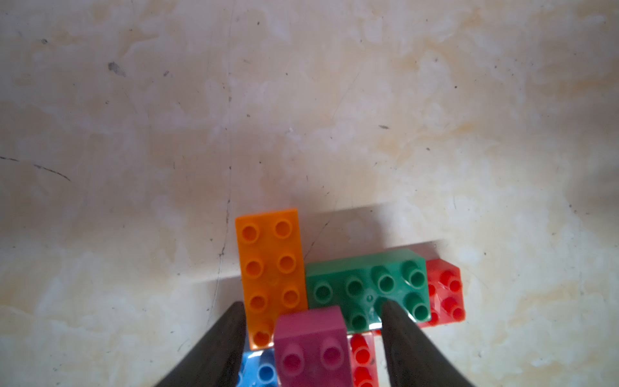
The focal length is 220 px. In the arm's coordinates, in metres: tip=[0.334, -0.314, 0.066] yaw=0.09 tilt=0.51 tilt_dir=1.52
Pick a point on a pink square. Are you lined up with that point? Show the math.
Pink square: at (311, 348)
Where the gripper would land: (312, 314)
Error right in the image ≈ -0.001 m
Error up in the image ≈ -0.010 m
Image right, in the arm's axes = (cos(yaw), sin(yaw)) = (cos(0.09), sin(0.09)) = (0.996, 0.090)
Image up, in the arm's axes = (-sin(yaw), cos(yaw)) = (-0.090, 0.996)
Move = error right × image right + error up × image up = -0.001 × (0.996, 0.090) + (-0.010) × (-0.090, 0.996) = (0.000, -0.010) m
Goal = tip + move = (0.334, -0.314) + (0.000, -0.010) = (0.334, -0.324) m
Length of the move = √(0.000² + (-0.010)²) = 0.010 m
Lined up (within 0.02 m)? 0.010 < 0.02, so yes
